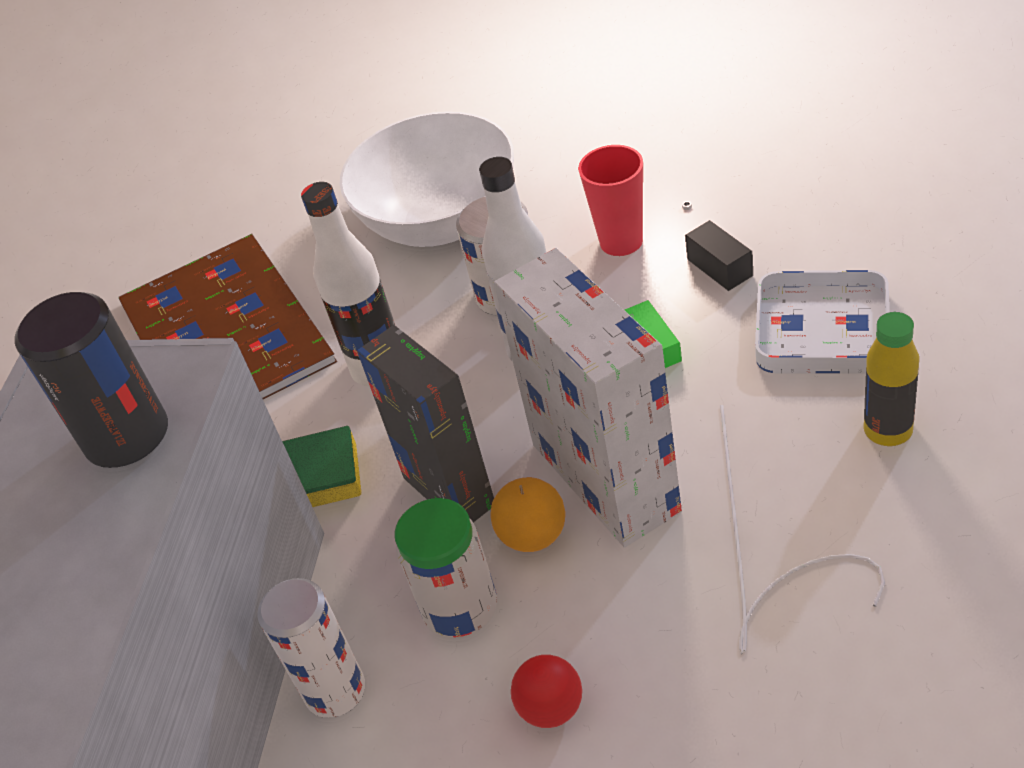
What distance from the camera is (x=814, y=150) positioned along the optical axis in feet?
4.790

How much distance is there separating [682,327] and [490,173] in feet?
0.913

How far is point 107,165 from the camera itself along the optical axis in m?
1.679

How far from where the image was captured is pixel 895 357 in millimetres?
1087

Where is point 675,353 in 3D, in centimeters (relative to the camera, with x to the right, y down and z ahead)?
(16.0, -3.0, 126.4)

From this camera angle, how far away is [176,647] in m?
0.917

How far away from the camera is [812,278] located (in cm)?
130.4

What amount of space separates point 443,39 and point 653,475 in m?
0.876

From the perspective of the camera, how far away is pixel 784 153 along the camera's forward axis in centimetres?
146.5

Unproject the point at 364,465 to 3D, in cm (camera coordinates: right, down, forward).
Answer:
(-14.3, 7.9, 125.3)

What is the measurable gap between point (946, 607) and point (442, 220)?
0.641 metres

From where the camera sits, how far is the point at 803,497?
114.1cm

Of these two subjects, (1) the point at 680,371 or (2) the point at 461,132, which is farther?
(2) the point at 461,132

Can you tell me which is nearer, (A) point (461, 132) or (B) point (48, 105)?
(A) point (461, 132)

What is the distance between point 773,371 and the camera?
1.244 meters

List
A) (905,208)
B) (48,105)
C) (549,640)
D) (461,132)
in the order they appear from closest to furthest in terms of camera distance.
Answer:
(549,640)
(905,208)
(461,132)
(48,105)

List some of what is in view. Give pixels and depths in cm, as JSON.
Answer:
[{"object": "can", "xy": [92, 378], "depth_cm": 88.1}, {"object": "tray", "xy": [818, 320], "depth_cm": 127.8}]

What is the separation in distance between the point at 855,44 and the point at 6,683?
4.003ft
